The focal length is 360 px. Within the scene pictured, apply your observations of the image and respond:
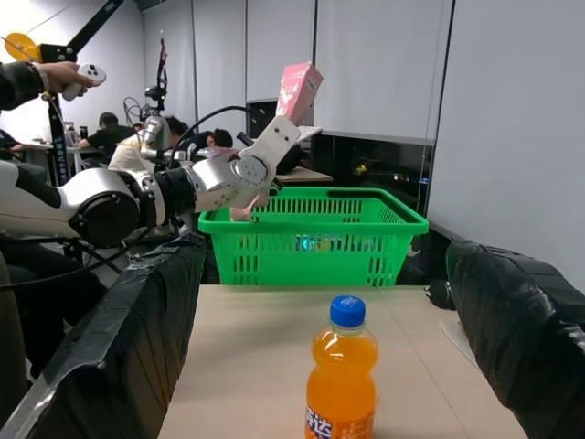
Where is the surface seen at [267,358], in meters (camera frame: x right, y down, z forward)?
(-0.025, 0.173, 0.447)

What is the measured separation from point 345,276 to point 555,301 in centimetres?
58.9

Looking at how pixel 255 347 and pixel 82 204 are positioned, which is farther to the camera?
pixel 255 347

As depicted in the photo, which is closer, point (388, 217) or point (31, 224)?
point (31, 224)

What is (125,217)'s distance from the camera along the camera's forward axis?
0.365 metres

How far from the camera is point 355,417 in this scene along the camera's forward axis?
284 mm

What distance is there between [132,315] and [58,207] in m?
0.339

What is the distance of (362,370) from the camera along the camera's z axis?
0.282 m

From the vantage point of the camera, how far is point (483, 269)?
0.267ft

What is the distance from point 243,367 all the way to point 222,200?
206mm

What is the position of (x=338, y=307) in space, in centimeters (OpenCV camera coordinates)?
(4.1, 7.1, 29.0)

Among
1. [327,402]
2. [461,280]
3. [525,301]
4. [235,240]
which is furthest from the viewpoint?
[235,240]

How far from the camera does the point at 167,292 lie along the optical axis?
7.3 cm

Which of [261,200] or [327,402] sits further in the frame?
[261,200]

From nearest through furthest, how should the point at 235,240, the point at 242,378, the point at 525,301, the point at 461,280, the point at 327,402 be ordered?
the point at 525,301, the point at 461,280, the point at 327,402, the point at 242,378, the point at 235,240

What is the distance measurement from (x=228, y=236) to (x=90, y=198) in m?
0.304

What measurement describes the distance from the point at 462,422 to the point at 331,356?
0.583 ft

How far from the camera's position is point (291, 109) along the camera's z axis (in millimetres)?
494

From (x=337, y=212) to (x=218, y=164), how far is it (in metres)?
0.438

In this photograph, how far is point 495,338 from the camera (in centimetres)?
7.6

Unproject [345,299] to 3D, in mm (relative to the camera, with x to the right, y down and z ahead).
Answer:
(48, 65, 296)

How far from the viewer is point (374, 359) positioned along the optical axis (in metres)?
0.286

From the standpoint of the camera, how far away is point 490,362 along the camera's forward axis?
7.8 centimetres
